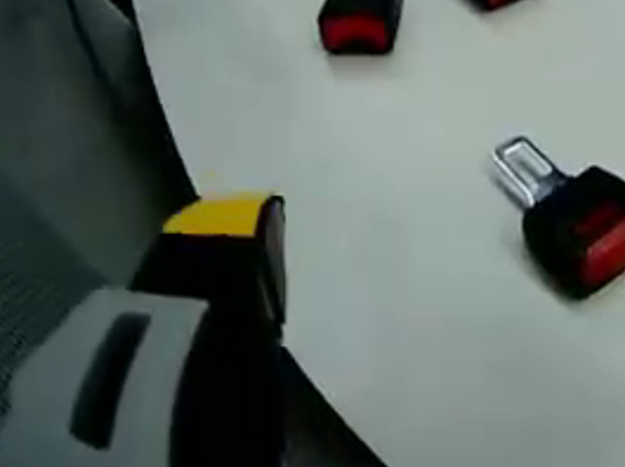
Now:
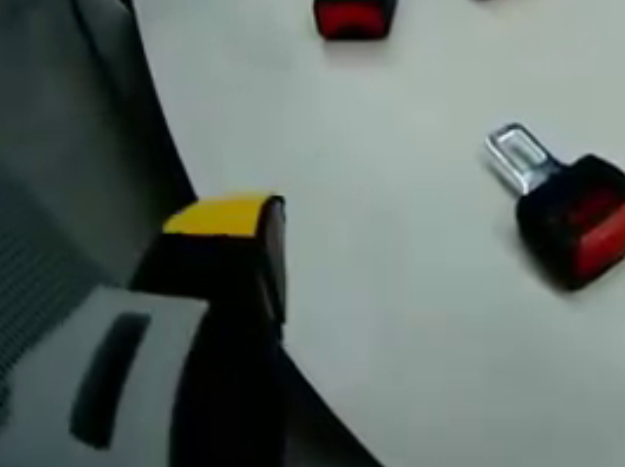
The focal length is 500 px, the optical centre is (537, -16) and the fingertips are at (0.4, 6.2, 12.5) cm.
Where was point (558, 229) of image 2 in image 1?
[565, 240]
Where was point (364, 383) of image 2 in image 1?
[368, 387]
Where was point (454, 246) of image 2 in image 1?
[459, 256]
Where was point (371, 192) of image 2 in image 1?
[378, 204]
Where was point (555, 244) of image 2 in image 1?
[561, 254]
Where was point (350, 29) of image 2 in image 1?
[354, 43]
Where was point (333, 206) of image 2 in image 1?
[338, 215]
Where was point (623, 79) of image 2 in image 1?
out of view
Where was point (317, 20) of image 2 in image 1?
[321, 33]
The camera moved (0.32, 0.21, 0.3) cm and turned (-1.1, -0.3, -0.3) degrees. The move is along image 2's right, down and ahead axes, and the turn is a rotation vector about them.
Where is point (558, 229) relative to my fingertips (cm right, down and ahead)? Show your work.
In image 1: (565, 240)
Lens distortion: too large to triangulate
Depth ≈ 18.4 cm
Right of the camera ≈ 0.9 cm
Down from the camera ≈ 9.9 cm
Offset = (right, down, depth) - fingertips = (0.9, 9.9, 18.4) - (0.4, 6.2, 12.5) = (0.5, 3.7, 5.9) cm
Between the fingers? no
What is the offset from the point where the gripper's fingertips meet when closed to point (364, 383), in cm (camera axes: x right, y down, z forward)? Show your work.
In image 1: (368, 387)
Lens distortion: too large to triangulate
Depth ≈ 14.0 cm
Right of the camera ≈ -6.7 cm
Down from the camera ≈ 15.6 cm
Offset = (right, down, depth) - fingertips = (-6.7, 15.6, 14.0) - (0.4, 6.2, 12.5) = (-7.1, 9.4, 1.5) cm
Between the fingers? no
